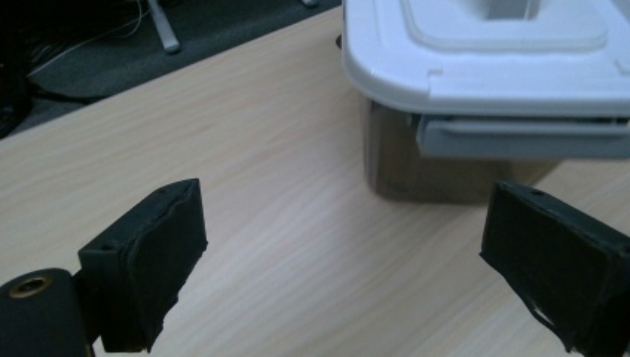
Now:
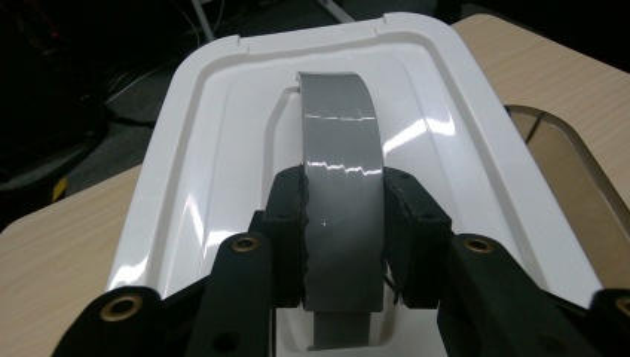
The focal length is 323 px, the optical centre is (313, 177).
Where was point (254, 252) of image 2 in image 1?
on the gripper
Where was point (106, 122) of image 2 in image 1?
[28, 98]
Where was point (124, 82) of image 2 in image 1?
[51, 53]
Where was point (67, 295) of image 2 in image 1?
out of view
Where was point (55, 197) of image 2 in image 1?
out of view
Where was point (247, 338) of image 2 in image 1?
on the gripper
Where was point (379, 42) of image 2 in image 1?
out of view
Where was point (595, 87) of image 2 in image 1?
hidden
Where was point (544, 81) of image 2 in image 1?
hidden
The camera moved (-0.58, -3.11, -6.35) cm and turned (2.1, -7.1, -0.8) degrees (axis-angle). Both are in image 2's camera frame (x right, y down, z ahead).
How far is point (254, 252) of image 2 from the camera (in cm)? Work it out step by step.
Match in image 1: it moves with the camera, so can't triangulate
Estimated depth ≈ 6.8 cm
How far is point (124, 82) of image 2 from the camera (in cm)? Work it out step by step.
Match in image 1: (51, 53)
Lens distortion: small
Corrected for the turn = (51, 53) rotated by (-2.1, 7.1, 0.8) degrees = (116, 73)
Shift in y = 73 − 82 = -9 px, too small to triangulate
Estimated depth ≈ 183.0 cm
